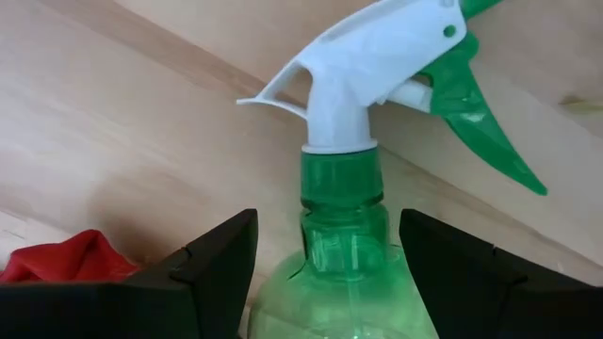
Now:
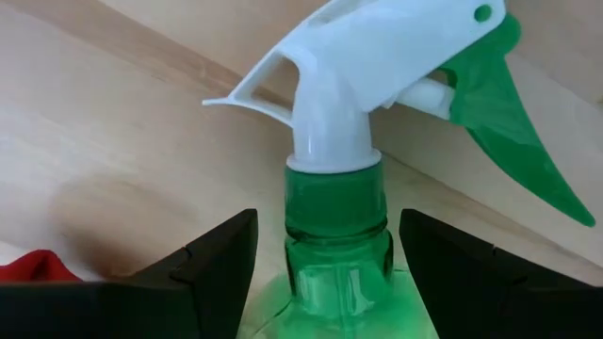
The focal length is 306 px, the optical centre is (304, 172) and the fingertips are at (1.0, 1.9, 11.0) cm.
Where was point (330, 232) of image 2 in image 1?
[336, 201]
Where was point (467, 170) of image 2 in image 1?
[450, 161]
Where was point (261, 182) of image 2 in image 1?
[282, 171]
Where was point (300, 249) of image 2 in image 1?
[312, 218]
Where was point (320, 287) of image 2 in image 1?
[329, 250]
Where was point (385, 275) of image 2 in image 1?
[381, 241]
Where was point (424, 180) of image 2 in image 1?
[415, 171]
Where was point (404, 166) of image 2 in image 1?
[400, 159]
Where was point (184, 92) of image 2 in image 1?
[219, 97]
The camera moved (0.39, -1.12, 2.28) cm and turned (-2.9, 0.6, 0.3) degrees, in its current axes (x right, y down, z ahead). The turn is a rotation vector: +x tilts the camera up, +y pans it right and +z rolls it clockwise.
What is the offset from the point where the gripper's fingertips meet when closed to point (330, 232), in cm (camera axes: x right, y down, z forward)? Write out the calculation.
Same point in image 1: (336, 201)
Lens distortion: small
Corrected for the turn = (336, 201) rotated by (2.9, -0.6, -0.3) degrees = (333, 185)
Disparity in y = 185 - 232 = -47 px
Pixels from centre = 185 - 172 = 13 px
Depth = (focal length * move down - pixels from centre * move ahead) / disparity = (306 * (-1.12) - 13 * 2.28) / (-47) = (-342.72 - 29.64) / (-47) = -372.36 / (-47) = 7.9 cm
Right of the camera = (x - centre x) * depth / focal length = (330 - 304) * 7.9 / 306 = 0.7 cm
Down from the camera = (y - centre y) * depth / focal length = (232 - 172) * 7.9 / 306 = 1.5 cm
From the fingertips = (right, down, depth) - fingertips = (0.7, 1.5, 7.9) - (1.0, 1.9, 11.0) = (-0.3, -0.4, -3.1) cm
Would closing now pinch that exact spot? maybe
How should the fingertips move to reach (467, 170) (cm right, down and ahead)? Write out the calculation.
Same point in image 1: (450, 161)
Lens distortion: small
Corrected for the turn = (450, 161) rotated by (2.9, -0.6, -0.3) degrees = (446, 145)
Disparity in y = 145 - 170 = -25 px
Pixels from centre = 145 - 172 = -27 px
Depth = (focal length * move down - pixels from centre * move ahead) / disparity = (306 * (-1.12) - (-27) * 2.28) / (-25) = (-342.72 - (-61.56)) / (-25) = -281.16 / (-25) = 11.2 cm
Right of the camera = (x - centre x) * depth / focal length = (467 - 304) * 11.2 / 306 = 6.0 cm
Down from the camera = (y - centre y) * depth / focal length = (170 - 172) * 11.2 / 306 = -0.1 cm
From the fingertips = (right, down, depth) - fingertips = (6.0, -0.1, 11.2) - (1.0, 1.9, 11.0) = (5.0, -2.0, 0.2) cm
Would closing now pinch that exact spot? no
